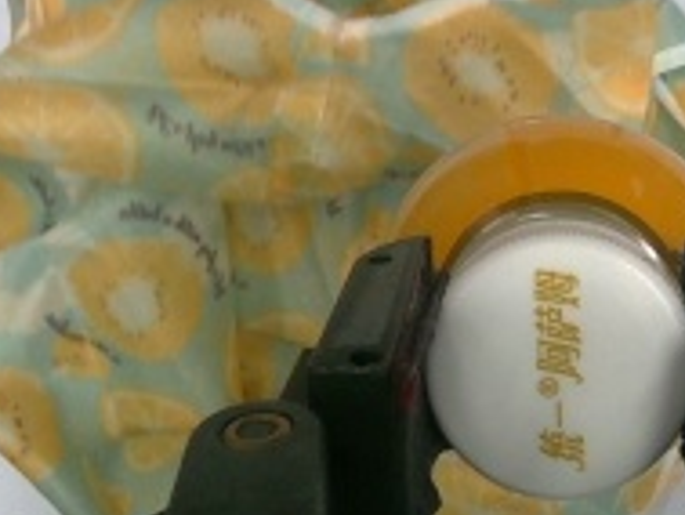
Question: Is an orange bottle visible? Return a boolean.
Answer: true

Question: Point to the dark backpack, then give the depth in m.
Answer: The camera can't see the dark backpack from here.

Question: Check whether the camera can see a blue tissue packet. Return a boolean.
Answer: false

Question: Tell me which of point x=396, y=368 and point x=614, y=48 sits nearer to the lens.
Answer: point x=396, y=368

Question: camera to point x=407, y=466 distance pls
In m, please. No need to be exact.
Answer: 0.08 metres

